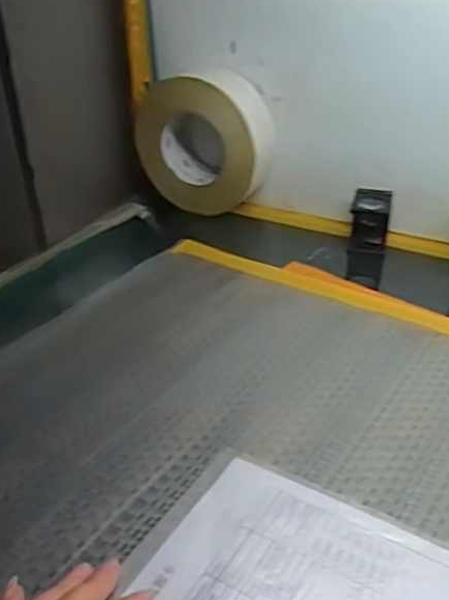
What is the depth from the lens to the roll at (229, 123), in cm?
68.5
